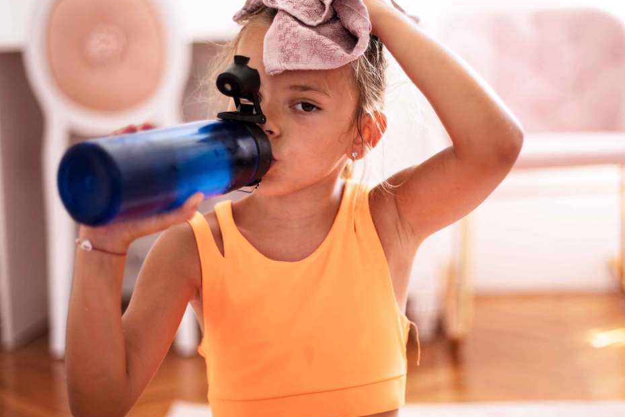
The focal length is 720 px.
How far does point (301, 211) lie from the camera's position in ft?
2.52

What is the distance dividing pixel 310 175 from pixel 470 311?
1.34 metres

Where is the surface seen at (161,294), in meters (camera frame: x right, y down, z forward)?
(-0.15, 0.08, 0.71)

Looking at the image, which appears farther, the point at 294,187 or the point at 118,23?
the point at 118,23

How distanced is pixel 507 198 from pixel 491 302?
11.9 inches

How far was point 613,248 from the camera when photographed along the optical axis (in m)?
2.14

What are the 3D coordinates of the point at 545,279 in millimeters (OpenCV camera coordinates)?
(691, 211, 2139)

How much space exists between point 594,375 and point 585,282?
69 cm

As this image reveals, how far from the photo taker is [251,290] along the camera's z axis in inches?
28.8

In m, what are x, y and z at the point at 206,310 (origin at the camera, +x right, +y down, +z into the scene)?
(-0.11, 0.10, 0.74)

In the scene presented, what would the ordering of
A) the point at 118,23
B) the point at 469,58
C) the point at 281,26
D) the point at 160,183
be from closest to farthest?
the point at 160,183, the point at 281,26, the point at 118,23, the point at 469,58

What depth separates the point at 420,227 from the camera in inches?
30.6

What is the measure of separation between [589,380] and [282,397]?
3.11 ft

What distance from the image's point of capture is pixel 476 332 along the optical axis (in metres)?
1.79

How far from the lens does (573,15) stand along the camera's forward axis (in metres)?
1.95

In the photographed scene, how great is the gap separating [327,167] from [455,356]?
1022 mm

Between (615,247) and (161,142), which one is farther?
(615,247)

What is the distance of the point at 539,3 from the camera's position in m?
1.99

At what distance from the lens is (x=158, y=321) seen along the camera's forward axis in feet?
2.28

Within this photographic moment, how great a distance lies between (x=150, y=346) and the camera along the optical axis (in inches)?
26.8

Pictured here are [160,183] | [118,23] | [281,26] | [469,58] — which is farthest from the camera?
[469,58]

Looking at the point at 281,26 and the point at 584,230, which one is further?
the point at 584,230

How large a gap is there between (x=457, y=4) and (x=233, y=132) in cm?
158
